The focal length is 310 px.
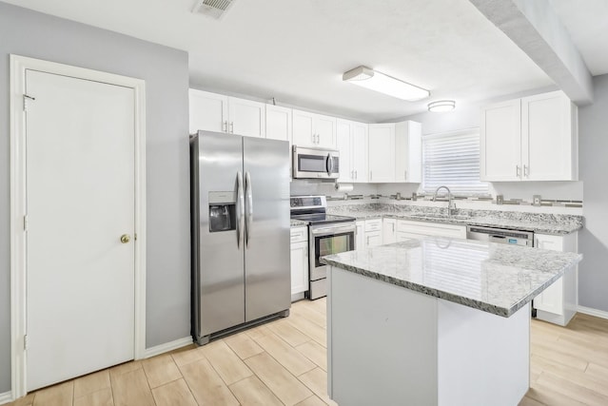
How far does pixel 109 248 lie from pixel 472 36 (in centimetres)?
314

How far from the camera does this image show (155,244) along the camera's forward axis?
2490 mm

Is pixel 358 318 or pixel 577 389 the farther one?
pixel 577 389

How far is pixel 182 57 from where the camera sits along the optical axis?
2.59 m

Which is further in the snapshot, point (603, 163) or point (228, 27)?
point (603, 163)

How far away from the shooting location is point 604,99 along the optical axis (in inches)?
123

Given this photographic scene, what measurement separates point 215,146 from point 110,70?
0.90 m

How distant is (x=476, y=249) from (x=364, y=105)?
115 inches

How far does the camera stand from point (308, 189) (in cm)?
437

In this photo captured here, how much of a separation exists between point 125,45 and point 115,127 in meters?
0.63

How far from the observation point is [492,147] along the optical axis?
11.9ft

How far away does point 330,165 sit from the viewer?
163 inches

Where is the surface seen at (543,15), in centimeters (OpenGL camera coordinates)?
(142, 111, -185)

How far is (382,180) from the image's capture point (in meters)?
4.74

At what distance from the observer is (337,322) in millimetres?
1710

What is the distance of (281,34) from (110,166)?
5.25 feet

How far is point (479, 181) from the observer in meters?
4.09

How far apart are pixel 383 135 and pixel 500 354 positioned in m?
3.58

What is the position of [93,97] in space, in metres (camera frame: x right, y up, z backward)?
(-1.49, 0.75, -2.22)

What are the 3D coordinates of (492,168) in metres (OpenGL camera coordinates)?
(2.20, 0.40, -3.65)

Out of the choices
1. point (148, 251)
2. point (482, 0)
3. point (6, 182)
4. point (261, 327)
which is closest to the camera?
point (482, 0)

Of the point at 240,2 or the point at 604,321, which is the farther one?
the point at 604,321

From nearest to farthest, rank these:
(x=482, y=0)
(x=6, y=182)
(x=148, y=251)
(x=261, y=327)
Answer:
(x=482, y=0)
(x=6, y=182)
(x=148, y=251)
(x=261, y=327)
